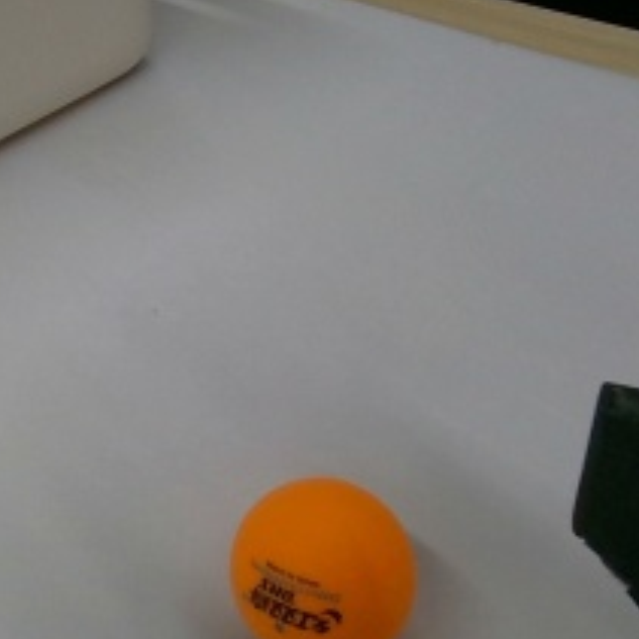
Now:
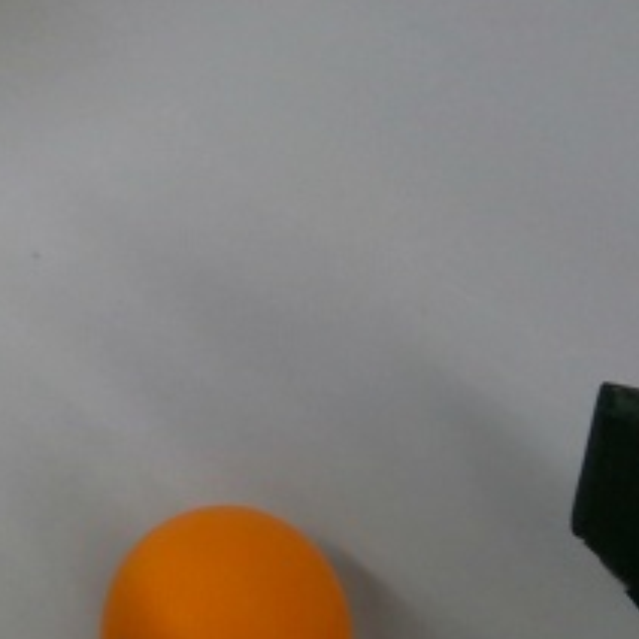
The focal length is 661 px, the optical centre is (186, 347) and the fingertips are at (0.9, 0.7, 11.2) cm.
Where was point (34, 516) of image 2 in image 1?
[161, 500]
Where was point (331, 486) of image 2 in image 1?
[395, 480]
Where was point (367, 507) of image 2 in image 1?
[424, 496]
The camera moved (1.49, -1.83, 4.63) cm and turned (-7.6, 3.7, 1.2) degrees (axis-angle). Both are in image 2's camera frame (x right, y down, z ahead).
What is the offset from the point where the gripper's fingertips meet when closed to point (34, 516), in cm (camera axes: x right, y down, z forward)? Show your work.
Match in image 1: (161, 500)
Lens distortion: small
With the camera's turn undone = (161, 500) rotated by (7.6, -3.7, -1.2) degrees = (121, 411)
Parallax in y = 411 - 516 = -105 px
Pixels from centre = 411 - 347 = 64 px
Depth = (focal length * move down - pixels from centre * move ahead) / parallax = (661 * (-1.83) - 64 * 4.63) / (-105) = (-1209.63 - 296.32) / (-105) = -1505.95 / (-105) = 14.3 cm
Right of the camera = (x - centre x) * depth / focal length = (34 - 186) * 14.3 / 661 = -3.3 cm
Down from the camera = (y - centre y) * depth / focal length = (516 - 347) * 14.3 / 661 = 3.7 cm
From the fingertips = (right, down, depth) - fingertips = (-3.3, 3.7, 14.3) - (0.9, 0.7, 11.2) = (-4.2, 3.0, 3.1) cm
Between the fingers? no
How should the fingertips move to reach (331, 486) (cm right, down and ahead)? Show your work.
Match in image 1: (395, 480)
Lens distortion: small
With the camera's turn undone = (395, 480) rotated by (7.6, -3.7, -1.2) degrees = (348, 385)
Parallax in y = 385 - 486 = -101 px
Pixels from centre = 385 - 347 = 38 px
Depth = (focal length * move down - pixels from centre * move ahead) / parallax = (661 * (-1.83) - 38 * 4.63) / (-101) = (-1209.63 - 175.94) / (-101) = -1385.57 / (-101) = 13.7 cm
Right of the camera = (x - centre x) * depth / focal length = (331 - 186) * 13.7 / 661 = 3.0 cm
Down from the camera = (y - centre y) * depth / focal length = (486 - 347) * 13.7 / 661 = 2.9 cm
From the fingertips = (right, down, depth) - fingertips = (3.0, 2.9, 13.7) - (0.9, 0.7, 11.2) = (2.1, 2.2, 2.5) cm
Between the fingers? no
